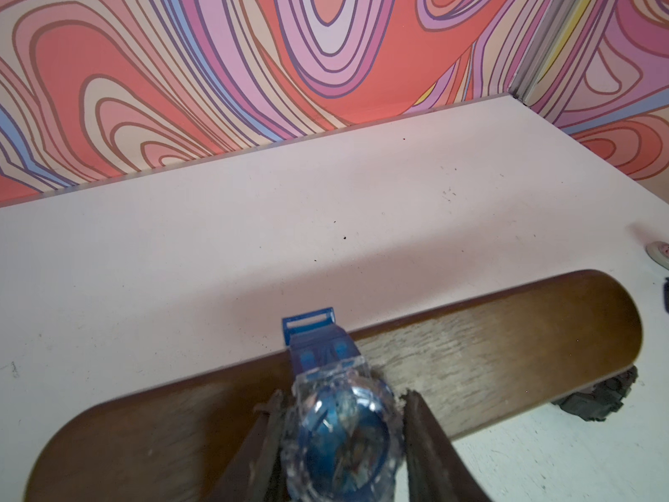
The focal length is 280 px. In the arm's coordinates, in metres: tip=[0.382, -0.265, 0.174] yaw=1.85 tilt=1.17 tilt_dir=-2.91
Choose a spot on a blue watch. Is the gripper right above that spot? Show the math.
Blue watch: at (342, 440)
Spot straight below the gripper: (342, 407)
Gap right in the picture ≈ -0.001 m
Gap up in the picture ≈ -0.011 m
Picture right, in the arm's axes = (cos(yaw), sin(yaw)) = (cos(1.85), sin(1.85)) = (-0.276, 0.961)
Picture up, in the arm's axes = (-sin(yaw), cos(yaw)) = (-0.961, -0.276)
Move = gap right × picture right + gap up × picture up = -0.001 × (-0.276, 0.961) + (-0.011) × (-0.961, -0.276) = (0.011, 0.002) m
Target = tip + move = (0.382, -0.265) + (0.011, 0.002) = (0.393, -0.263) m
Distance to move = √(0.011² + 0.002²) = 0.011 m
Lined up (within 0.02 m)? 0.011 < 0.02, so yes
